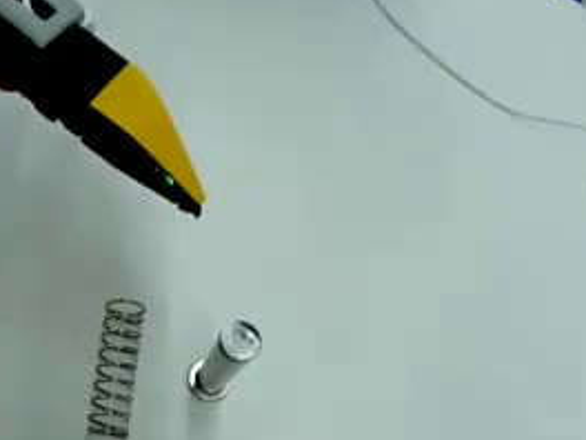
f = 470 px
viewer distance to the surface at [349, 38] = 0.327 m
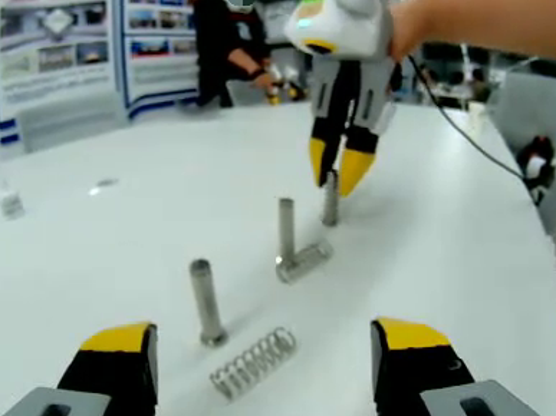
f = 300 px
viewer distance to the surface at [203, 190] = 0.410 m
